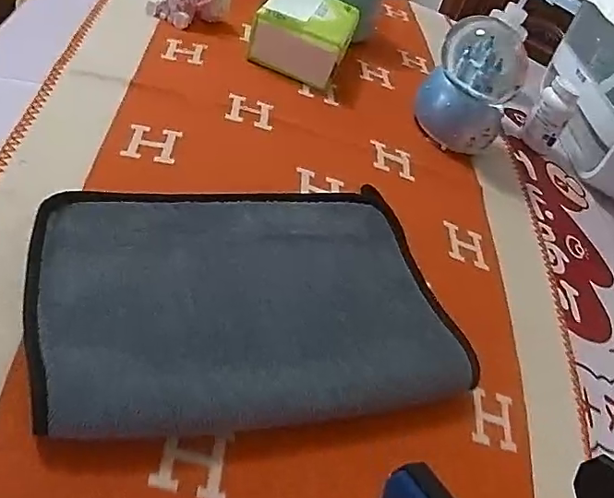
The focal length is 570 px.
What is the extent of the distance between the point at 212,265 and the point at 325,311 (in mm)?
84

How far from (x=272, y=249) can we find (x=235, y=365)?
0.11 meters

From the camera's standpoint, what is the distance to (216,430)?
307 mm

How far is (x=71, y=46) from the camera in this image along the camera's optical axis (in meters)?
0.54

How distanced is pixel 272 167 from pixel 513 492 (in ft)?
1.08

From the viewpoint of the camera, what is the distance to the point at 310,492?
1.033 ft

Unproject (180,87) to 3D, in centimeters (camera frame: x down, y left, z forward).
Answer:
(-16.1, 11.8, 53.6)

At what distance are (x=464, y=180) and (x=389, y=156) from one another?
0.304 ft

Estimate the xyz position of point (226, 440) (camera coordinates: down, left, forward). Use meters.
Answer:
(0.112, 0.044, 0.318)

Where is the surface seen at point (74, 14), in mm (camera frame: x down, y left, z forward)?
(-283, 253, 586)

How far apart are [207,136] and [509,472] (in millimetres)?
371

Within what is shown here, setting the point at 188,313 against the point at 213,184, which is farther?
the point at 213,184

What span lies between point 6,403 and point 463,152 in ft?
1.72

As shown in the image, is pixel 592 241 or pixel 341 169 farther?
pixel 592 241

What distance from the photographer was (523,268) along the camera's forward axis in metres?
0.54

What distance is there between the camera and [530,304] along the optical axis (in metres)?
0.51

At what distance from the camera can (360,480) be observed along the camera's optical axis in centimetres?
33.2

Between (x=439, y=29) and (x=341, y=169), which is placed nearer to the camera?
(x=341, y=169)

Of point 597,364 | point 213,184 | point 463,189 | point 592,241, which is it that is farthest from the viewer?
point 592,241

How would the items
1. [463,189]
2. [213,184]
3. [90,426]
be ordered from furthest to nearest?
[463,189] > [213,184] > [90,426]

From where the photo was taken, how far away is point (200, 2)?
0.62 m

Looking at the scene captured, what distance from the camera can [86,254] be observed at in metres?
0.35

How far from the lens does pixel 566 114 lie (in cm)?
67.6
